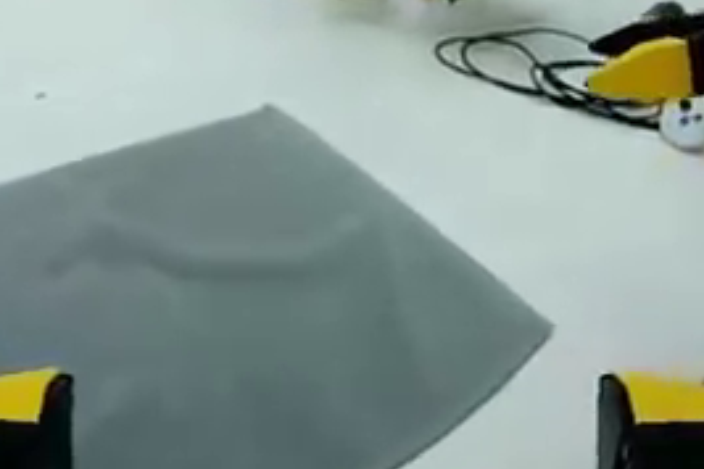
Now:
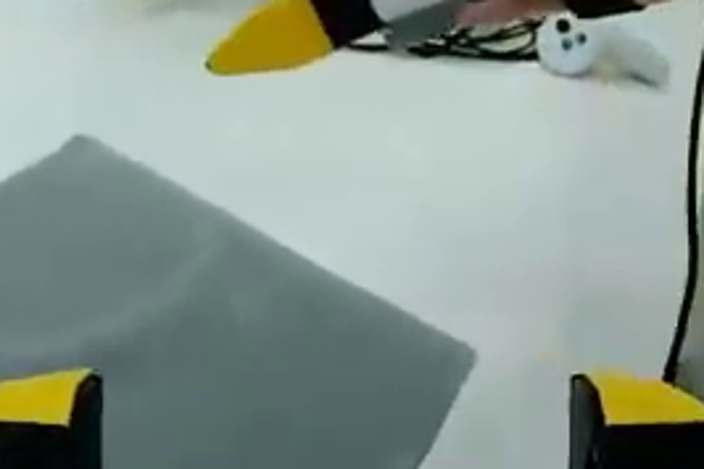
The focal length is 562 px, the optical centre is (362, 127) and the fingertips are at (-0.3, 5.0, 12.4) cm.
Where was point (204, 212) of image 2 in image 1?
[368, 186]
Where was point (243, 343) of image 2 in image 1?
[373, 290]
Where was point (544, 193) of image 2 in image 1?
[639, 234]
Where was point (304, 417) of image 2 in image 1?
[409, 346]
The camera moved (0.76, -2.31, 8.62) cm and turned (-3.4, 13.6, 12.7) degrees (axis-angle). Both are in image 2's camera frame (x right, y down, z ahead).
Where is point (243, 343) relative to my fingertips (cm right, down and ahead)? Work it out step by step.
Same point in image 1: (373, 290)
Lens distortion: too large to triangulate
Estimated depth ~ 25.8 cm
Right of the camera ~ -5.8 cm
Down from the camera ~ 10.7 cm
Offset = (right, down, depth) - fingertips = (-5.8, 10.7, 25.8) - (-0.3, 5.0, 12.4) = (-5.5, 5.7, 13.4) cm
Would closing now pinch that exact spot? no
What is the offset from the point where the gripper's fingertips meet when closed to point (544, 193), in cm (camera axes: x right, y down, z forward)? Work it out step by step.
Same point in image 1: (639, 234)
Lens distortion: too large to triangulate
Estimated depth ~ 36.2 cm
Right of the camera ~ 12.3 cm
Down from the camera ~ 4.5 cm
Offset = (right, down, depth) - fingertips = (12.3, 4.5, 36.2) - (-0.3, 5.0, 12.4) = (12.6, -0.5, 23.8) cm
Would closing now pinch that exact spot? no
